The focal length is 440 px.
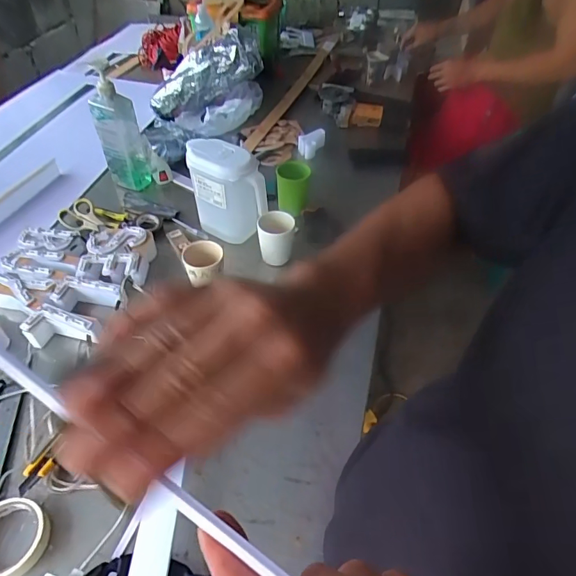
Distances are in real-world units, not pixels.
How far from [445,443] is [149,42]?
2.12 metres

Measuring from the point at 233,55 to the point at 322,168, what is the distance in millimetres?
477

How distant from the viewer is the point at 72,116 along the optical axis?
101.6cm

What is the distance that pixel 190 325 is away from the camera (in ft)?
0.65

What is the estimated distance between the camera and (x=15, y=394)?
0.69 m

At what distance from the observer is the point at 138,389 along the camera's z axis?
0.17 metres

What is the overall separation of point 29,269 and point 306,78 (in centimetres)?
111.0

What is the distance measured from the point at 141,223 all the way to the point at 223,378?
0.89 meters

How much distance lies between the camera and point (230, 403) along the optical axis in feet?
0.59

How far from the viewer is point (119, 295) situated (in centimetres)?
79.9

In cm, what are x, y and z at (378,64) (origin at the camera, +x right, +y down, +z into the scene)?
(30.1, -74.3, 145.1)

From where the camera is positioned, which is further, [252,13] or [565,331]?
[252,13]

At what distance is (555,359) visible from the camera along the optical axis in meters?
0.22

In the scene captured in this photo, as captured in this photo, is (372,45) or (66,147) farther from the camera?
(372,45)

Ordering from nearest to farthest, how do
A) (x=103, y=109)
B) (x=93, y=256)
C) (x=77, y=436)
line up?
(x=77, y=436) → (x=93, y=256) → (x=103, y=109)

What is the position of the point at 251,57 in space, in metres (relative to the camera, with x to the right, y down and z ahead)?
(-0.113, -0.720, 1.368)

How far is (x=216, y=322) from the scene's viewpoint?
0.20 m

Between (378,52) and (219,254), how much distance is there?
112.9 centimetres

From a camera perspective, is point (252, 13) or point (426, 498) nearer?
point (426, 498)

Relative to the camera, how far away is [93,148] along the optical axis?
107.4cm

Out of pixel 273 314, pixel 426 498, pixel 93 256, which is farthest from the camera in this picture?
pixel 93 256

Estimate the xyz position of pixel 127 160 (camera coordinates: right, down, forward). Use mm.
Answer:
(-400, -316, 1087)

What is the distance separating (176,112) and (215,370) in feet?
4.75
